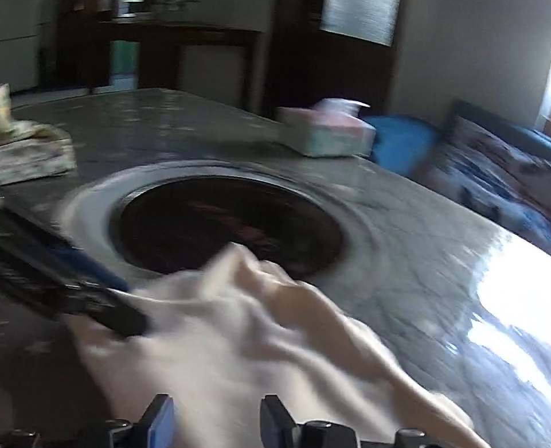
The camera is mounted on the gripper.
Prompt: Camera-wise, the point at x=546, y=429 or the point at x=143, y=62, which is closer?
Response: the point at x=546, y=429

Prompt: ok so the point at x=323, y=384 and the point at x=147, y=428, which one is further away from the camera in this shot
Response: the point at x=323, y=384

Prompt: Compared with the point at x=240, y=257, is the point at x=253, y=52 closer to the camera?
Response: no

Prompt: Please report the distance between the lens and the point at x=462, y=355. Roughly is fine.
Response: about 30 centimeters

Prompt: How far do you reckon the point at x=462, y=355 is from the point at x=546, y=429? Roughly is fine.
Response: about 9 centimeters

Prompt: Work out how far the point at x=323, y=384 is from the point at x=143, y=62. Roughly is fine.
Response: about 366 centimeters

